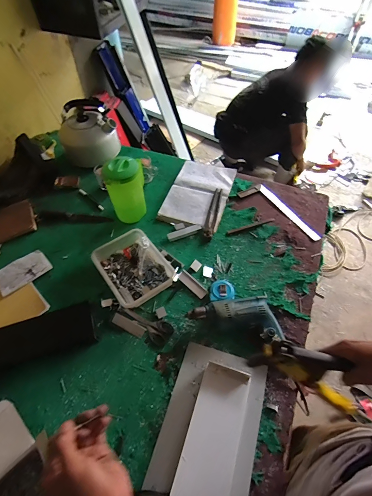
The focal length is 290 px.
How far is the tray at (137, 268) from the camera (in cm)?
82.9
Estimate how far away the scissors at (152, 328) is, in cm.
76.3
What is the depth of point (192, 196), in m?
1.025
